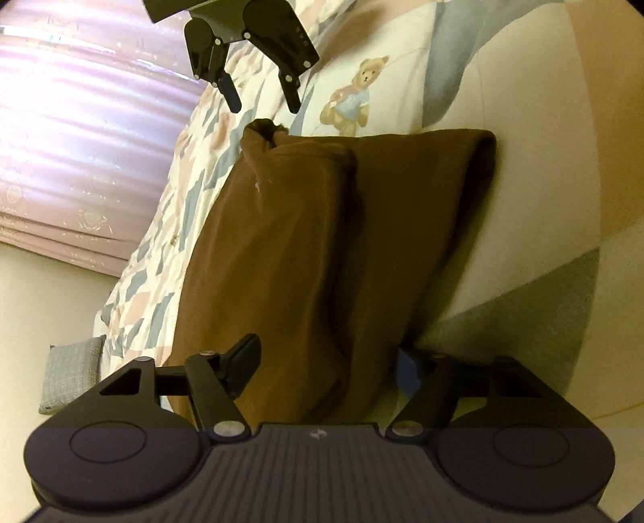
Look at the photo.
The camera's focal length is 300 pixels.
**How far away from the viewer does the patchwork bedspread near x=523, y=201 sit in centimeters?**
9.4

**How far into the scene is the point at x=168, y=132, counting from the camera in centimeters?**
153.7

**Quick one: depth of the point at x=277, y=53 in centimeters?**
22.6

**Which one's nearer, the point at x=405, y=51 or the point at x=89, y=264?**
point at x=405, y=51

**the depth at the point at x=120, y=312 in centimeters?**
100.9

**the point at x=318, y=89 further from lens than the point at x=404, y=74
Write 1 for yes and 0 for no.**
1

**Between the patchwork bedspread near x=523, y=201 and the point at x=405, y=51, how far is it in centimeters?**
14.8

